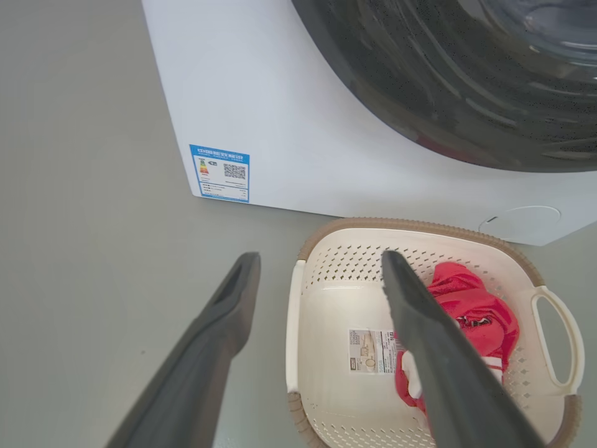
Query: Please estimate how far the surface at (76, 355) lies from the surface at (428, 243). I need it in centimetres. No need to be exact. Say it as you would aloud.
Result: Forty-three centimetres.
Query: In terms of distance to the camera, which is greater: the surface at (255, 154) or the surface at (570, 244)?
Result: The surface at (570, 244).
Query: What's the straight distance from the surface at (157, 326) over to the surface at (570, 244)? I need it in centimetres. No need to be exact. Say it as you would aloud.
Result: Seventy-three centimetres.
